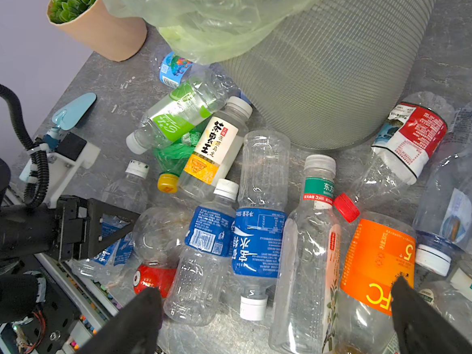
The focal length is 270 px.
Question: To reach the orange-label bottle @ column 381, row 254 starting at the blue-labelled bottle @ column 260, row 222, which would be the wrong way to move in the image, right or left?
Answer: Left

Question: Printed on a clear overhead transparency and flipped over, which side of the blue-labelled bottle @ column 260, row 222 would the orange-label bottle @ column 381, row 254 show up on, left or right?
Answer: Left

